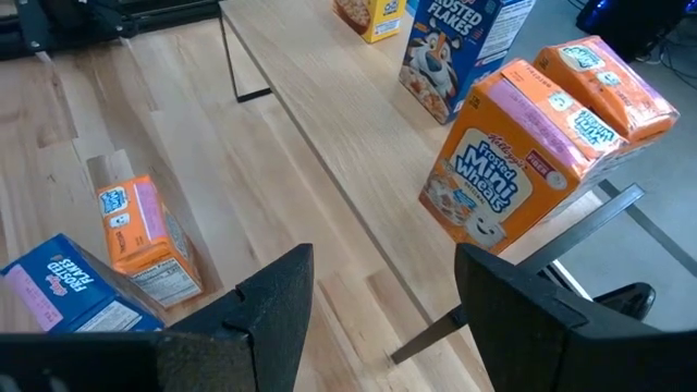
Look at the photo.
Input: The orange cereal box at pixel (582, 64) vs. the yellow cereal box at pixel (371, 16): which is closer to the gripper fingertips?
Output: orange cereal box
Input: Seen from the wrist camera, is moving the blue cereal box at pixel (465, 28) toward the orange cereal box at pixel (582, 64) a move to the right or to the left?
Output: right
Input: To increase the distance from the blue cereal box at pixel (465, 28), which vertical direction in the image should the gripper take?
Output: down
